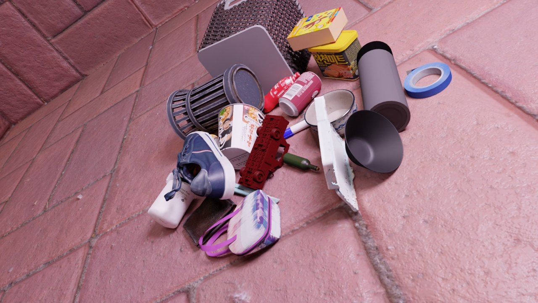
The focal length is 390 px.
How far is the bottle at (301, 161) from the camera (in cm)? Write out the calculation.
Opposite edges: (283, 156), (319, 170)
Physical size ~ 8.2 cm
Size in pixels = sqrt((319 - 283)**2 + (170 - 156)**2) = 39 px
Depth = focal length * physical size / size in pixels = 390 * 8.2 / 39 = 82.0 cm
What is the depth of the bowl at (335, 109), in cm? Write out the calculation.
Opposite edges: (306, 110), (357, 110)
Physical size ~ 11.1 cm
Size in pixels = 357 - 306 = 51 px
Depth = focal length * physical size / size in pixels = 390 * 11.1 / 51 = 84.9 cm
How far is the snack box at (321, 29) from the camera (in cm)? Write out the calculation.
Opposite edges: (286, 38), (347, 21)
Physical size ~ 15.9 cm
Size in pixels = sqrt((347 - 286)**2 + (38 - 21)**2) = 63 px
Depth = focal length * physical size / size in pixels = 390 * 15.9 / 63 = 98.4 cm
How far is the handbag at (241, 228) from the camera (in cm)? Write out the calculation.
Opposite edges: (209, 256), (275, 201)
Physical size ~ 16.7 cm
Size in pixels = sqrt((275 - 209)**2 + (256 - 201)**2) = 86 px
Depth = focal length * physical size / size in pixels = 390 * 16.7 / 86 = 75.7 cm
